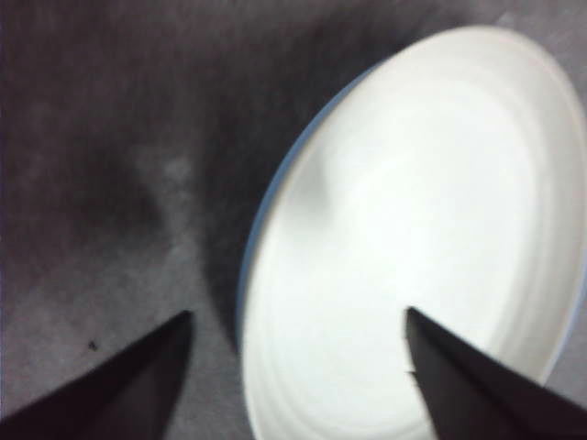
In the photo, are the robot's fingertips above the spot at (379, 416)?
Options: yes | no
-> yes
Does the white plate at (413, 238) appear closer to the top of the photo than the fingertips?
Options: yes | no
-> yes
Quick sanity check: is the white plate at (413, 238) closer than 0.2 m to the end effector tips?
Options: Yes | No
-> Yes
